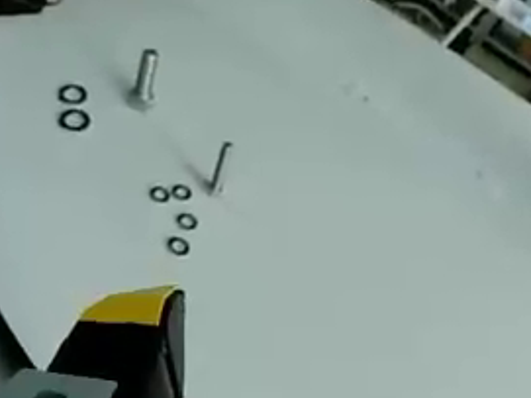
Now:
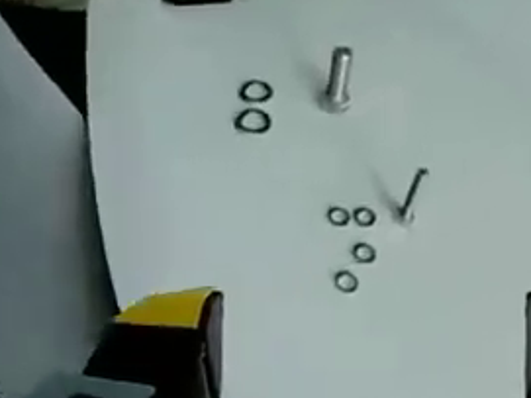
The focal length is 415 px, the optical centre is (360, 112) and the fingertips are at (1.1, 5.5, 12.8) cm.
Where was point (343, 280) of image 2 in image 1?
[175, 245]
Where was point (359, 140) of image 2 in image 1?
[167, 130]
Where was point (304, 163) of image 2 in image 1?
[121, 155]
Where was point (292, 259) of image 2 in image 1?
[126, 236]
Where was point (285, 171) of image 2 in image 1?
[108, 161]
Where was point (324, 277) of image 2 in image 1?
[158, 244]
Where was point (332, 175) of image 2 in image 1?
[147, 162]
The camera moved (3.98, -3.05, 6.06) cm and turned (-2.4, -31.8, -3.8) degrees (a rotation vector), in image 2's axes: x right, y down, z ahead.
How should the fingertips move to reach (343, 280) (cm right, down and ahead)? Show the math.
In image 1: (175, 245)
Lens distortion: too large to triangulate
Estimated depth ≈ 28.4 cm
Right of the camera ≈ -1.3 cm
Down from the camera ≈ 12.2 cm
Offset = (right, down, depth) - fingertips = (-1.3, 12.2, 28.4) - (1.1, 5.5, 12.8) = (-2.4, 6.7, 15.6) cm
If I closed now, would that point be between the fingertips? no
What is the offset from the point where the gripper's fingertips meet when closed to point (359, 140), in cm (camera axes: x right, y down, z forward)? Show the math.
In image 1: (167, 130)
Lens distortion: too large to triangulate
Estimated depth ≈ 39.4 cm
Right of the camera = (x - centre x) · depth / focal length = (359 - 360) · 39.4 / 415 = -0.1 cm
Down from the camera = (y - centre y) · depth / focal length = (140 - 112) · 39.4 / 415 = 2.7 cm
Offset = (right, down, depth) - fingertips = (-0.1, 2.7, 39.4) - (1.1, 5.5, 12.8) = (-1.2, -2.8, 26.6) cm
If I closed now, would that point be between the fingertips? no
